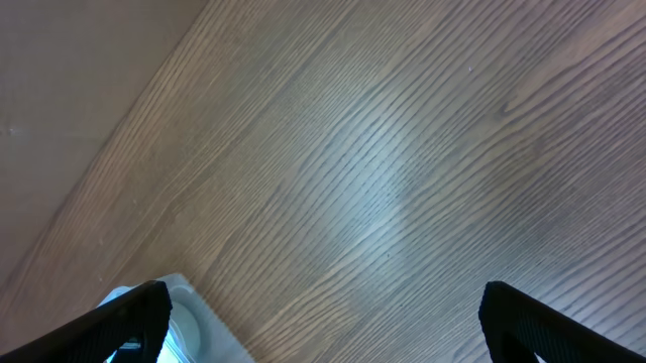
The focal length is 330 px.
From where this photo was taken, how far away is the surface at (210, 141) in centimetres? 45 cm, roughly.
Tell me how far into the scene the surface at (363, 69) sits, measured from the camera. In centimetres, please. The surface at (363, 69) sits about 39 cm away.
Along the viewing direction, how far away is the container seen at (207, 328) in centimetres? The container seen at (207, 328) sits about 47 cm away.
